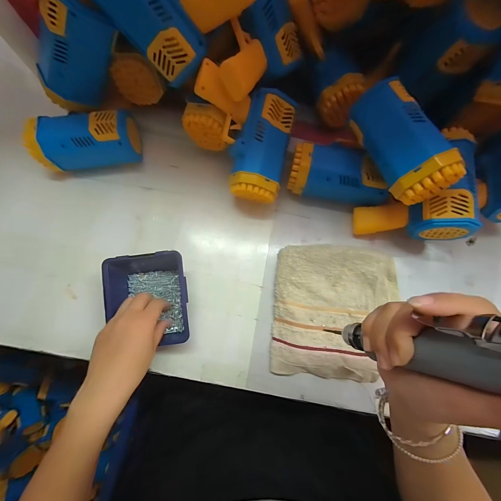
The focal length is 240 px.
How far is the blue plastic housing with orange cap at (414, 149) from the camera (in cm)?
29.6
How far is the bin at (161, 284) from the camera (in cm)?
33.7
